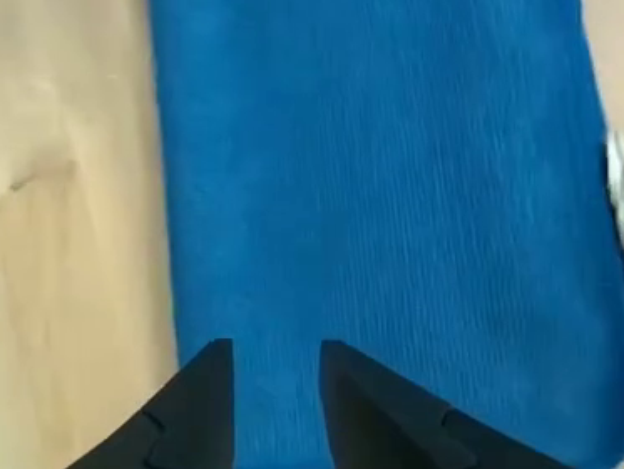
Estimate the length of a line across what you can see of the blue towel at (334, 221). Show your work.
Physical size ≈ 14.1 cm
Edge pixels: (169, 224), (611, 217)
Size in pixels = √((611 − 169)² + (224 − 217)²) = 442 px
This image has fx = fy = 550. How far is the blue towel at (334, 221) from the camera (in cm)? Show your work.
Distance = focal length × physical size ÷ size in pixels = 550 × 14.1 ÷ 442 = 17.5 cm
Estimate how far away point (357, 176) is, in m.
0.183
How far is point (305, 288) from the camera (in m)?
0.183
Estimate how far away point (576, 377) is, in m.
0.155
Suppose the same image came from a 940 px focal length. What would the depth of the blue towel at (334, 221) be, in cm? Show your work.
Distance = focal length × physical size ÷ size in pixels = 940 × 14.1 ÷ 442 = 30.0 cm
